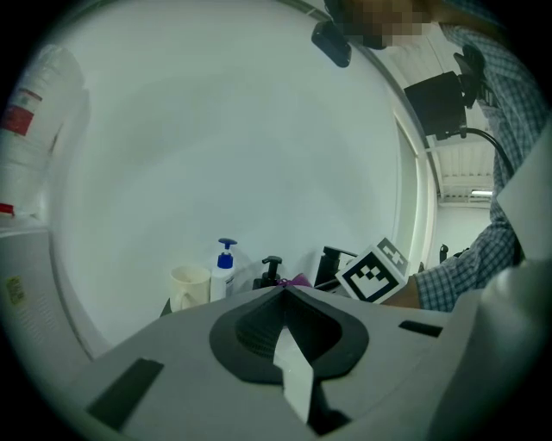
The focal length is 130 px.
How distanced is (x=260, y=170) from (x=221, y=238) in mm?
196

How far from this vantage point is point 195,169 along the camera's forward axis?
257mm

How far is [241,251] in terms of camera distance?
12.24 inches

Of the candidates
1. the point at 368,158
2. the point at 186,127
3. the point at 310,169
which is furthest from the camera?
the point at 368,158

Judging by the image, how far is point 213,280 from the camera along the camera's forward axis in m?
0.219

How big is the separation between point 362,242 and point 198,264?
2.033 feet

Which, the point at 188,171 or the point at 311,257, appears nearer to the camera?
the point at 188,171

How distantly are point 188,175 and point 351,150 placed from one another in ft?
1.932

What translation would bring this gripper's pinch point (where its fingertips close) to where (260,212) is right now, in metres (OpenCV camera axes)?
(-0.053, -0.074, 0.217)

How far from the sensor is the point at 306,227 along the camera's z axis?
38.8 centimetres

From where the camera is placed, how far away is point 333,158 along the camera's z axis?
0.426 meters

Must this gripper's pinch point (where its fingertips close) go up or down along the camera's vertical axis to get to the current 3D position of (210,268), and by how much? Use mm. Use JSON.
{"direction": "down", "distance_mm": 62}

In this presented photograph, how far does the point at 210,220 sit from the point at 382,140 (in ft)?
3.307

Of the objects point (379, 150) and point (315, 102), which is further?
point (379, 150)

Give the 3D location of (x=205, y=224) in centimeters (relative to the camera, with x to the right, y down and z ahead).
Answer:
(-16.6, 0.9, 27.5)

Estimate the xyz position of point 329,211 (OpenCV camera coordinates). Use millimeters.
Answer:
(170, -31, 424)

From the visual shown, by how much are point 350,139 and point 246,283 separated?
26.52 inches

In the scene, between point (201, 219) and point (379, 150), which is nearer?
point (201, 219)

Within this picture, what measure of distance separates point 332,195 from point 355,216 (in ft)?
0.524

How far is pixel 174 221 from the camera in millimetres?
245

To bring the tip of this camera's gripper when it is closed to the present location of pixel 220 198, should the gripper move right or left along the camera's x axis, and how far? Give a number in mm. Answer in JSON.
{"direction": "left", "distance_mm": 143}

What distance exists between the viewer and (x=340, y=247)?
1.507 ft

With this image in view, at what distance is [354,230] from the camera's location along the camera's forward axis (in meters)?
0.493

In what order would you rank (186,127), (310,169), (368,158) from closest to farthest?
(186,127) < (310,169) < (368,158)

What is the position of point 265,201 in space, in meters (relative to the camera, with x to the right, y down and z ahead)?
(-0.035, -0.050, 0.331)

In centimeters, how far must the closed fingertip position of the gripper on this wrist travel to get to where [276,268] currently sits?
20.8

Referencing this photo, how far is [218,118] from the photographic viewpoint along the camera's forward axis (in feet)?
0.873
